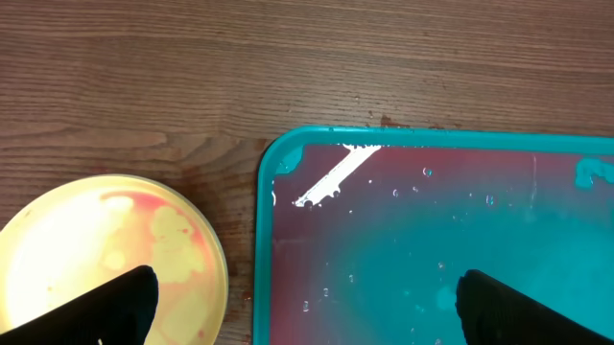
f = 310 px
How far would the fingers have to move in a straight line to touch the plate seen at (106, 254), in centimeters? Answer in a sentence.
The straight-line distance between the gripper tips and the plate seen at (106, 254) is 25 cm.
For the tray seen at (433, 239), what's the left/right correction for the gripper, in centimeters? Answer in a sentence.
The sideways correction needed to align the end effector with the tray seen at (433, 239) is 12 cm right.
How far does the arm still need to advance before the fingertips are even with the tray seen at (433, 239), in centimeters? Answer in a sentence.
Projected onto the approach axis, the distance from the fingertips to the tray seen at (433, 239) comes to 17 cm.
